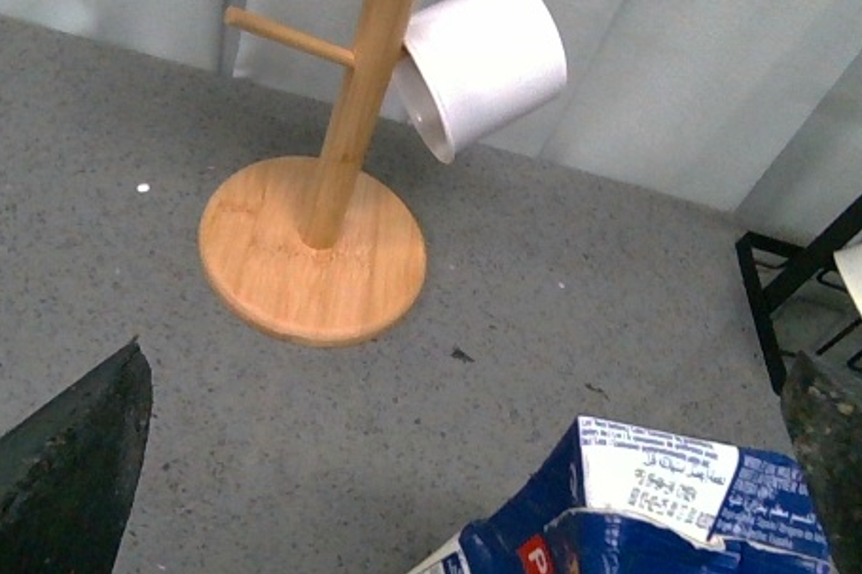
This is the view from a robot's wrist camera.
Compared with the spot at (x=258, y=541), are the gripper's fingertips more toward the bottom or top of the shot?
Top.
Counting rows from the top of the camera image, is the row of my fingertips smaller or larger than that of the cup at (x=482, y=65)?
Larger.
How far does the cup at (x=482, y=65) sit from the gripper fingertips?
9.9 in.
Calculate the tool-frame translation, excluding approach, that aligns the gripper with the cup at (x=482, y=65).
Right by 1.2 in / down by 1.3 in.
